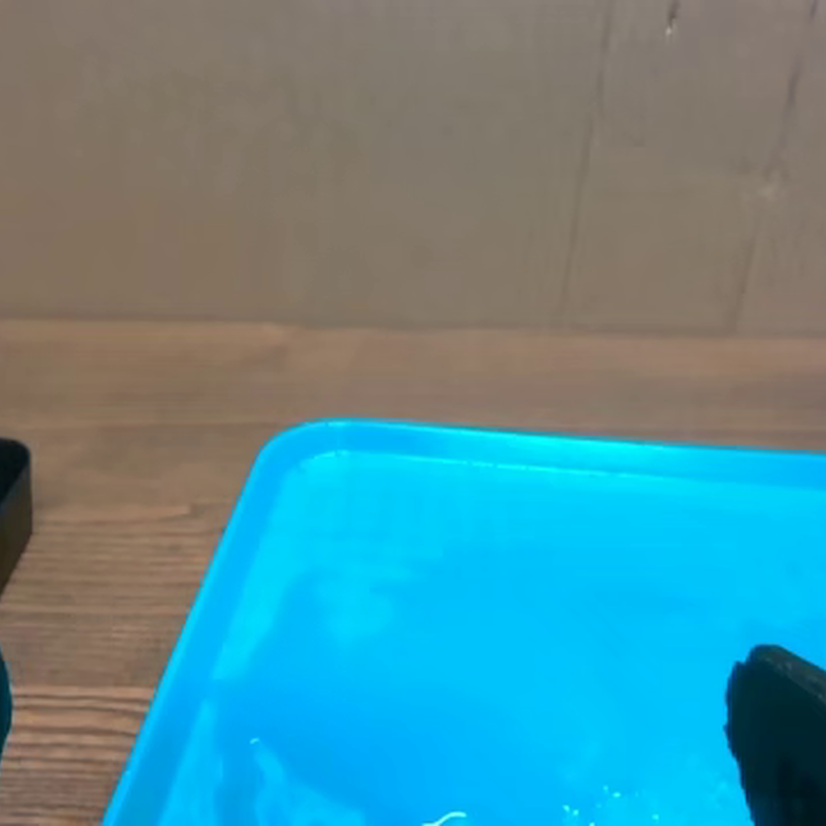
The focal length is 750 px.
In this wrist-cam shot, is the light blue plate seen at (489, 599) right of the fingers?
yes
how far do I still have to push forward to be even with the light blue plate seen at (489, 599)
Report lengths in cm.
19.9 centimeters.
